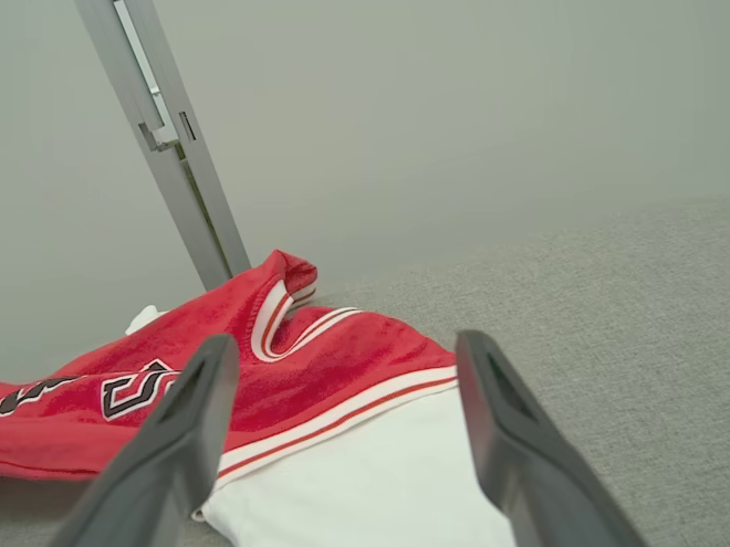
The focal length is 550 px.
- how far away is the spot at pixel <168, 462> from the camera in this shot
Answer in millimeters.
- 77 mm
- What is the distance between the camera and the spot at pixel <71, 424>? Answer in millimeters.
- 273 mm
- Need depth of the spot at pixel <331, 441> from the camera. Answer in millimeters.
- 270 mm
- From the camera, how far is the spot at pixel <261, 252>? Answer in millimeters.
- 749 mm
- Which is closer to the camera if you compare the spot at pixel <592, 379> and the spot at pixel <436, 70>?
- The spot at pixel <592, 379>
